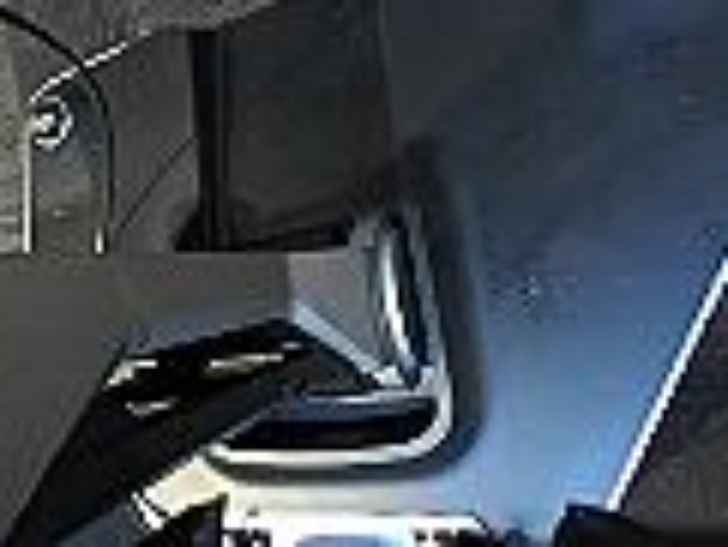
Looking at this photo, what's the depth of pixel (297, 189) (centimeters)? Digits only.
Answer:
48.0
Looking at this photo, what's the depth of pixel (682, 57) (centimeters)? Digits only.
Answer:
37.2
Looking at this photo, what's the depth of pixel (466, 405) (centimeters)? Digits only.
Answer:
39.1
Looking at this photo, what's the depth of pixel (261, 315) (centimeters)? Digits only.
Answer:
22.1
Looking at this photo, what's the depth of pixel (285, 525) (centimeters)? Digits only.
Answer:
41.6
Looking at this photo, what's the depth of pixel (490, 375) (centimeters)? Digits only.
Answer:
38.8
